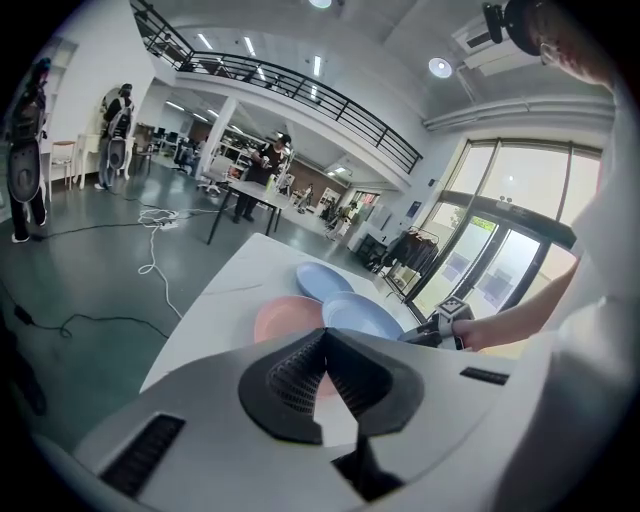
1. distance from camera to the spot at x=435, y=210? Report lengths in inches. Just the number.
125.9
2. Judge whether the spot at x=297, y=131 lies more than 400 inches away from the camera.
nope
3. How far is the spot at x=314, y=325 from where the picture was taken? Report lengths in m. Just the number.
0.377
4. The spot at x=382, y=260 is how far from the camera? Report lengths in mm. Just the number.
3693
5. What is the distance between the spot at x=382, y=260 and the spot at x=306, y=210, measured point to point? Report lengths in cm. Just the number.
364.4
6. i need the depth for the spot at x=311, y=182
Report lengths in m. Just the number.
5.615
